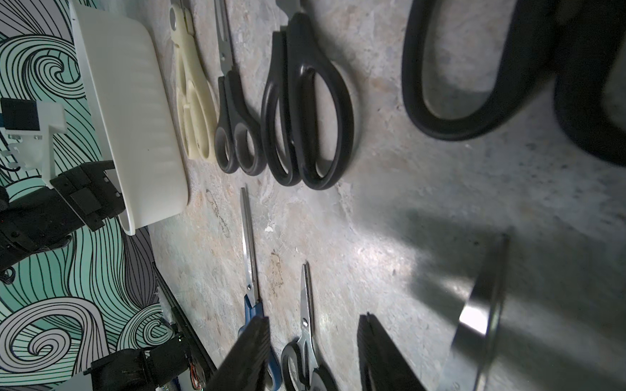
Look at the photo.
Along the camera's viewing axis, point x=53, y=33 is 48 cm out.
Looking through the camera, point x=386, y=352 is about 8 cm away.
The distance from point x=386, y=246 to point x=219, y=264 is 22 cm.
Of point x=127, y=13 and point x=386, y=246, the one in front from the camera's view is point x=386, y=246.
